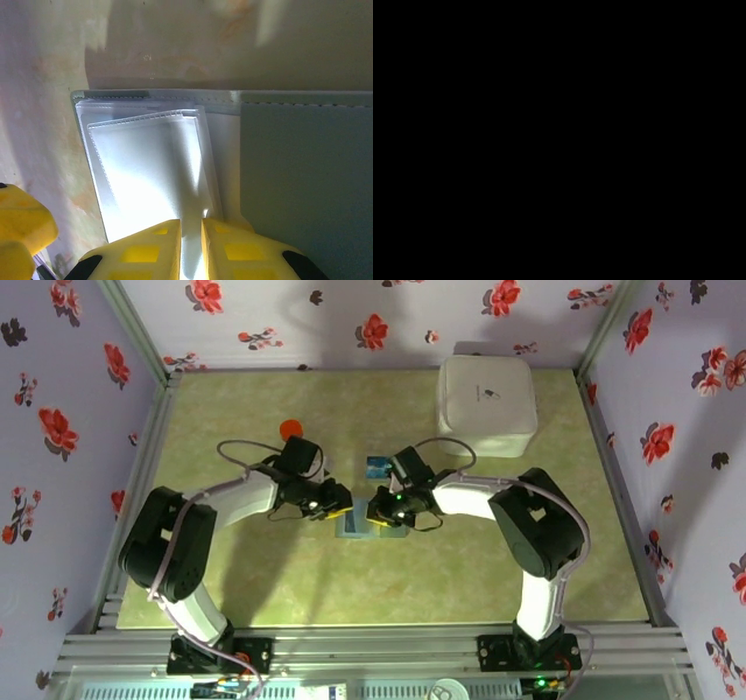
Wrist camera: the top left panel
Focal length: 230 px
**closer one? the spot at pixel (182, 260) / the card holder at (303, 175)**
card holder at (303, 175)

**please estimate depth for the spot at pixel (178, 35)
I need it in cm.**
7.9

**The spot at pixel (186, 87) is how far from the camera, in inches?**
3.3

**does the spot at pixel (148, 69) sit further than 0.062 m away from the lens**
yep

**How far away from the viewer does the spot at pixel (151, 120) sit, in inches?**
3.5

